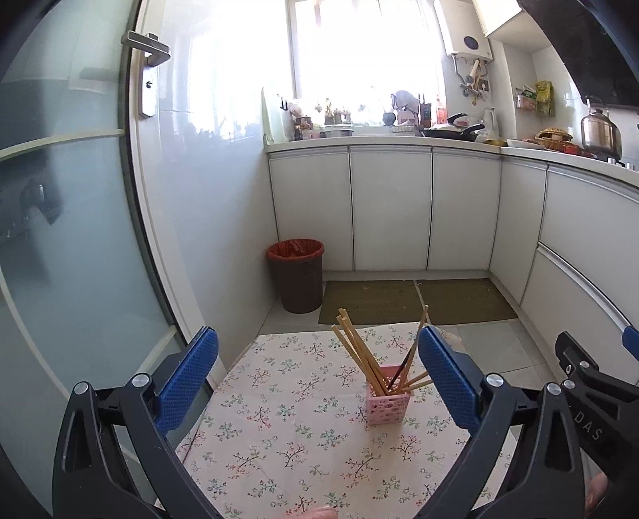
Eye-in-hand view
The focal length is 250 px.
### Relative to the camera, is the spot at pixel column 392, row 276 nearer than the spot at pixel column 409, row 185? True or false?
False.

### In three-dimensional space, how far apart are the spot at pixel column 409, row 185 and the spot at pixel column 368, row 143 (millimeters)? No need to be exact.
280 millimeters.

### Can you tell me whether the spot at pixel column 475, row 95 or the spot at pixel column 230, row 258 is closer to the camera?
The spot at pixel column 230, row 258.

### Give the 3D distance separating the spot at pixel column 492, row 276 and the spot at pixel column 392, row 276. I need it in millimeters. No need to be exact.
626 millimeters.

